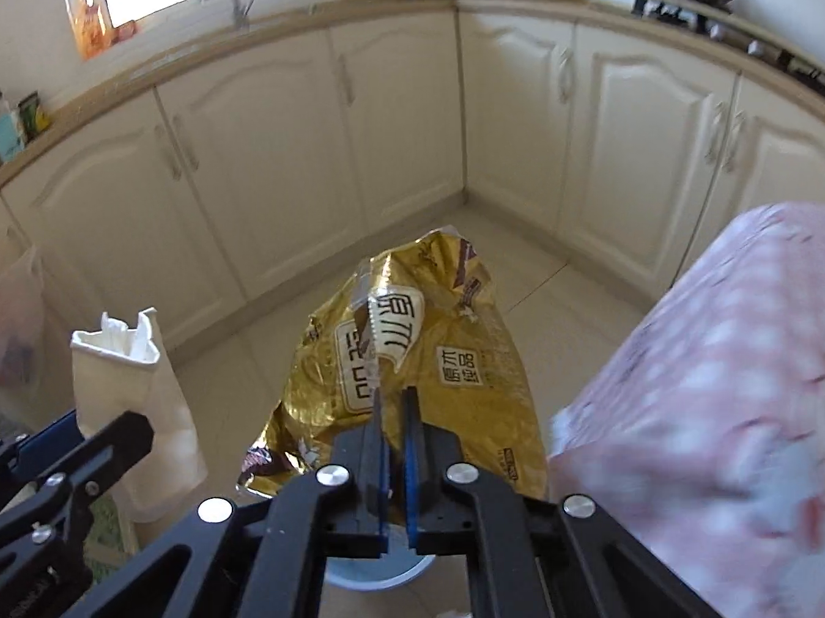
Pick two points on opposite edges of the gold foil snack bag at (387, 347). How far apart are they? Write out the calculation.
Real size ~ 9.6 cm
Opposite edges: (303, 334), (524, 370)
Size in pixels = sqrt((524 - 303)**2 + (370 - 334)**2) = 224 px
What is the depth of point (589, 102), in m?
0.734
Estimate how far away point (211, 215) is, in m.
0.834
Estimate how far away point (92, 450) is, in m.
0.093
